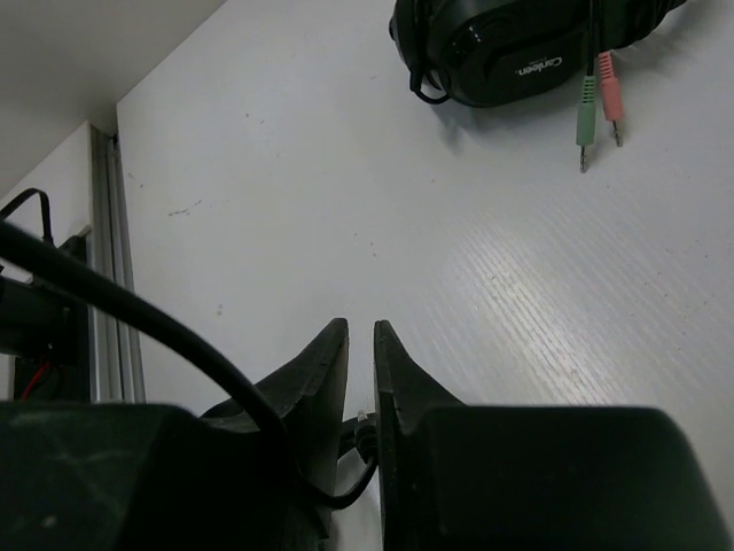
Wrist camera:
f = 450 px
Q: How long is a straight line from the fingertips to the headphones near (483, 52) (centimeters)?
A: 16.8 cm
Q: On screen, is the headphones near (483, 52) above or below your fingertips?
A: above
